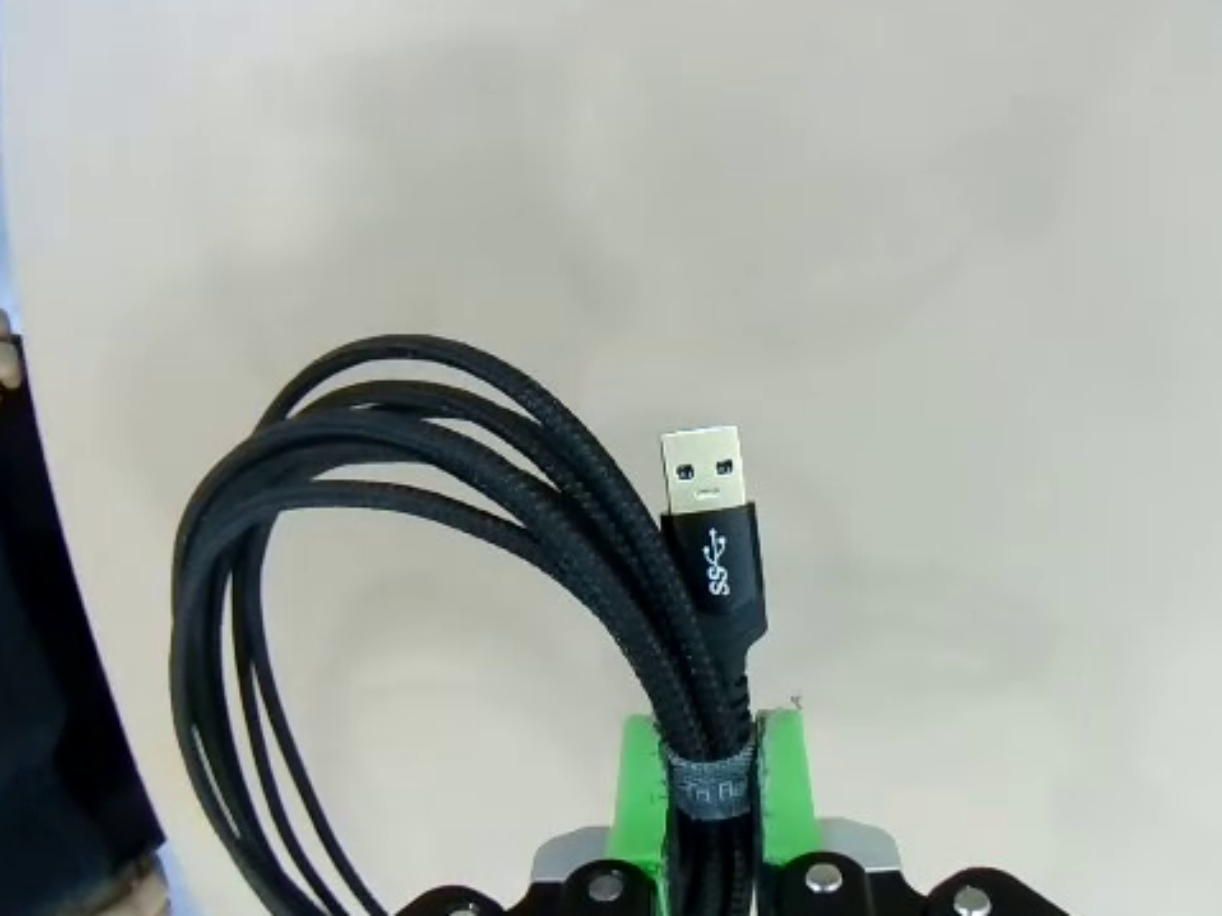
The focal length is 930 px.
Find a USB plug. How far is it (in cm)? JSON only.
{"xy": [710, 519], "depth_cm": 13.3}
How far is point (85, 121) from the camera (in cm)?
26.4
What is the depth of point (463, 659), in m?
0.301
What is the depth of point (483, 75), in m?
0.244
